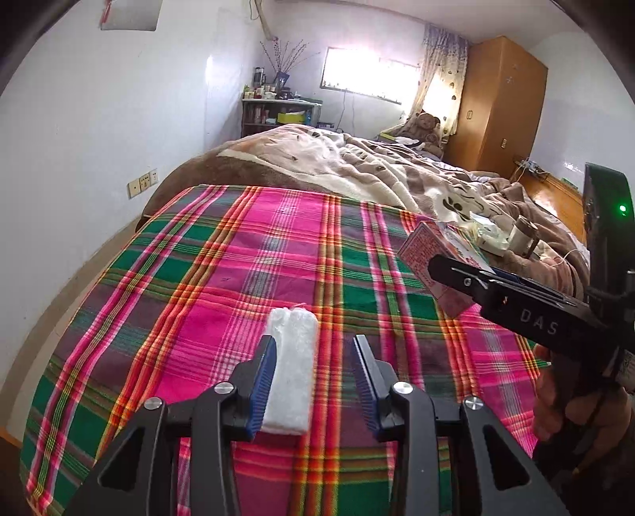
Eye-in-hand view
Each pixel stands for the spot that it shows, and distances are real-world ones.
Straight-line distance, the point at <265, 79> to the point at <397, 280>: 2647 millimeters.
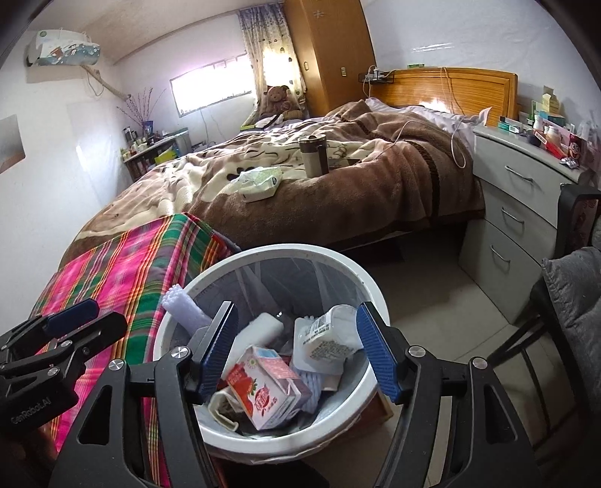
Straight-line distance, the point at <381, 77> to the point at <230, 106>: 1698 millimeters.
